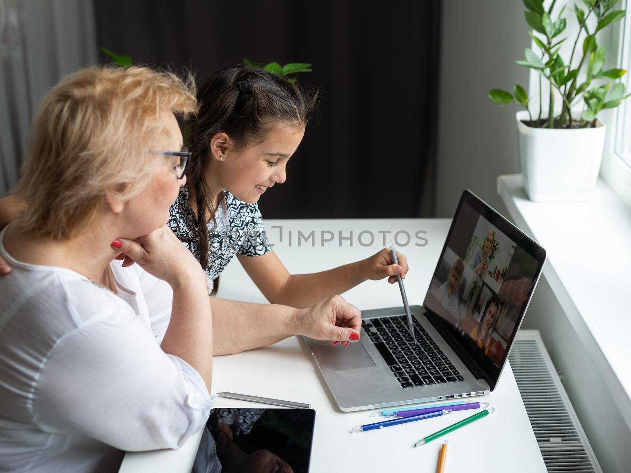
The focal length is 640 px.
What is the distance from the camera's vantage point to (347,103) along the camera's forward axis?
8.91 feet

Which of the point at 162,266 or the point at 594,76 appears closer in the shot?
the point at 162,266

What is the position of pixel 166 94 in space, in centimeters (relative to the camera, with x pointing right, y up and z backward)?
(-19, 18, -82)

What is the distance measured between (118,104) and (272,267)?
0.63 metres

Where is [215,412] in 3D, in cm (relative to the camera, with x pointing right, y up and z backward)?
(-14, -25, -91)

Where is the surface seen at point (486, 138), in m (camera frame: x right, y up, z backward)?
(0.57, 0.33, -2.13)

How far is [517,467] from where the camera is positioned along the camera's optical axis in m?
0.81

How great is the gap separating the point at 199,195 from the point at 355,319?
1.42 feet

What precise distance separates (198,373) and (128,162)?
1.01ft

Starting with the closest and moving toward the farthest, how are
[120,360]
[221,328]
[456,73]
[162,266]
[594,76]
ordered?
[120,360], [162,266], [221,328], [594,76], [456,73]

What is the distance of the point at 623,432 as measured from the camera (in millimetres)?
1091

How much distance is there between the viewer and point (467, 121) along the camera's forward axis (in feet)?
7.83

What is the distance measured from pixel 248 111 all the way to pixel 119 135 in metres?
0.49

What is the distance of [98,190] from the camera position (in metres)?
0.75

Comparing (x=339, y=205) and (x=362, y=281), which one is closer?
(x=362, y=281)

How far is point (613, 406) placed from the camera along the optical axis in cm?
114

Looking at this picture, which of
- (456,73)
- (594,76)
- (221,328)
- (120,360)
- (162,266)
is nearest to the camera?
(120,360)

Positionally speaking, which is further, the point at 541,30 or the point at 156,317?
the point at 541,30

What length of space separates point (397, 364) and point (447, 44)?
1.88 meters

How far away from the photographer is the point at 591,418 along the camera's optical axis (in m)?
1.25

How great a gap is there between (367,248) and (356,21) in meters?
1.40

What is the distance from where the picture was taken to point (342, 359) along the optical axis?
1.04 metres

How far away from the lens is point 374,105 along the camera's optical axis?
8.91ft
